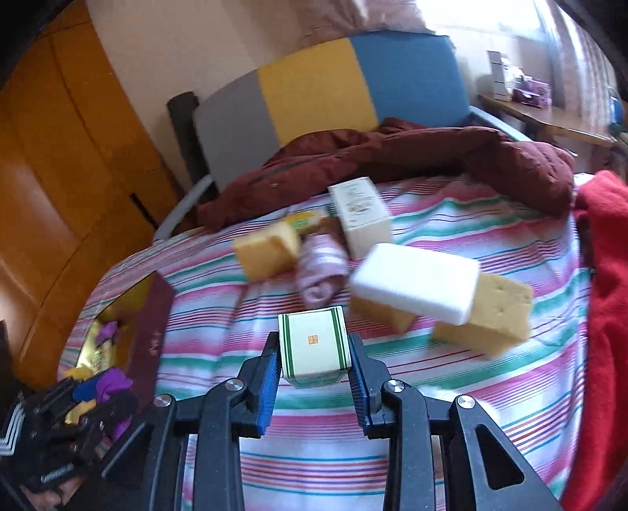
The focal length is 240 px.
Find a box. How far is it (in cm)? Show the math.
Position in the image: (313, 337)
Edge pixels: (280, 353), (348, 343)
Span in the image = √((348 - 280)² + (353 - 343)²) = 69 px
Physical span ≈ 3.0 cm
Depth = focal length × physical span / span in the image = 240 × 3.0 / 69 = 10.4 cm
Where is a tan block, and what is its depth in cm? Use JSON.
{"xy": [498, 325], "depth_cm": 14.1}
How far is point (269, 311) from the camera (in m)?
0.274
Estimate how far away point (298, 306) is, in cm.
27.1
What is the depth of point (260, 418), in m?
0.068
